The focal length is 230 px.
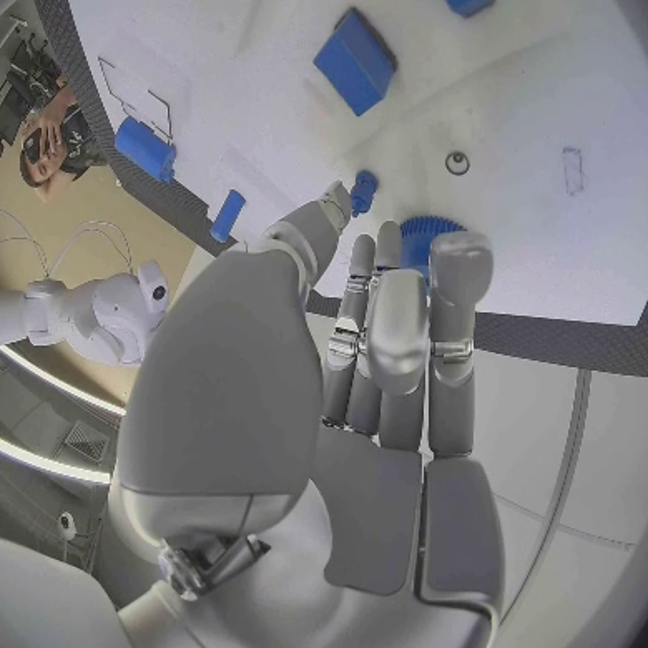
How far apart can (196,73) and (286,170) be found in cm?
7.5

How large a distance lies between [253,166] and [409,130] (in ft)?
0.36

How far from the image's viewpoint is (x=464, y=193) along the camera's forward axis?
3.47 inches

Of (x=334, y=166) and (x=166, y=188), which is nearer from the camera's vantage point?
(x=334, y=166)

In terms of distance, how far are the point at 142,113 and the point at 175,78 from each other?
58 millimetres

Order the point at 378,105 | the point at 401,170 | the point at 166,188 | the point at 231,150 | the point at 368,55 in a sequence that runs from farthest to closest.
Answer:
1. the point at 166,188
2. the point at 231,150
3. the point at 401,170
4. the point at 378,105
5. the point at 368,55

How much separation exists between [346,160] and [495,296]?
0.13 metres

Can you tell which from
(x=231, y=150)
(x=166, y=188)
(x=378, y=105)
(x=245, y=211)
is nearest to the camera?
(x=378, y=105)

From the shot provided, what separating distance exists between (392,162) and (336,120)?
0.03 metres

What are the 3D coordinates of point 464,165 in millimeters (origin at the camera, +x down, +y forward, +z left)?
(-50, 74, -59)

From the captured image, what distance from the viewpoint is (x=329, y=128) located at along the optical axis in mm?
90

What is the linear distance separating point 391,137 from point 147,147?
20.9 cm

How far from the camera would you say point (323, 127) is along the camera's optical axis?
0.09 m

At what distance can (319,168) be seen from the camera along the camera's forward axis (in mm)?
118

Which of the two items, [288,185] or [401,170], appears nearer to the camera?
[401,170]

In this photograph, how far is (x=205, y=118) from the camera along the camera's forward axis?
4.53 inches

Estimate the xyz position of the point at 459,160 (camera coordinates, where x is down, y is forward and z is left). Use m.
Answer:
(-0.051, 0.074, -0.056)

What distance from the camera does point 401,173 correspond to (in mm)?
97

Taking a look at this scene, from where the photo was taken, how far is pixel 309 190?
13.9 centimetres

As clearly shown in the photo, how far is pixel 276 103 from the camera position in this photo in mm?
88

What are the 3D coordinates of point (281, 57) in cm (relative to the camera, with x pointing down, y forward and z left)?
(-8.7, 6.5, 1.5)

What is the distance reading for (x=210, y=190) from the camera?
0.21m
